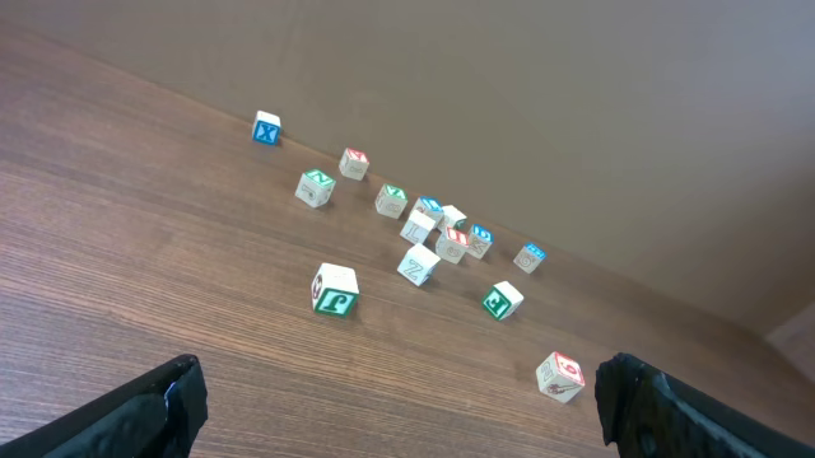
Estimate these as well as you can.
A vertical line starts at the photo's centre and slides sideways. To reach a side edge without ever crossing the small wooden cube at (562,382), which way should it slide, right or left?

left

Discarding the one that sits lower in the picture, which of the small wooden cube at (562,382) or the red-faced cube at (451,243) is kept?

the red-faced cube

